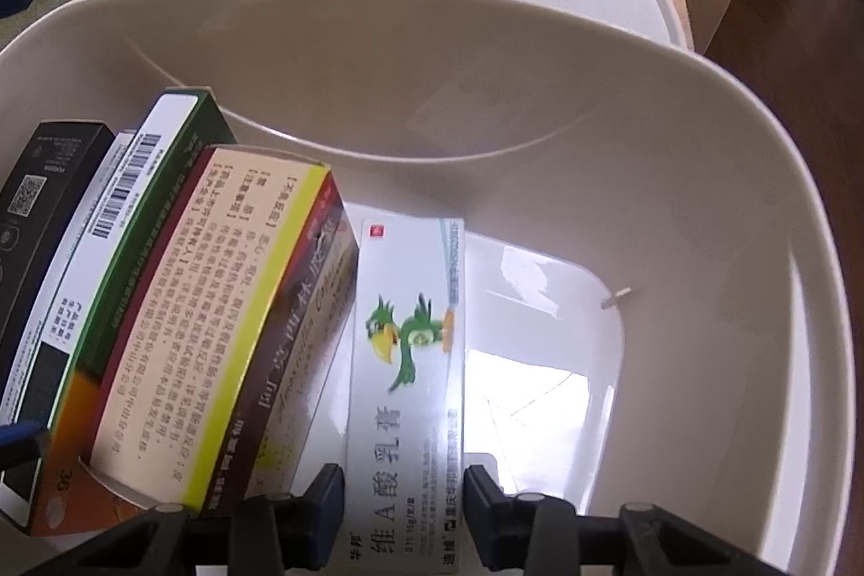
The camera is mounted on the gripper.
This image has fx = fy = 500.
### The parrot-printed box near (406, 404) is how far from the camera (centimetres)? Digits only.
14.4

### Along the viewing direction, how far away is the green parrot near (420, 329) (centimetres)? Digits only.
14.9

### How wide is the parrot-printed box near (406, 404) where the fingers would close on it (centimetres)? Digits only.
3.3

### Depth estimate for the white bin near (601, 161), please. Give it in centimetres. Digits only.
14.6

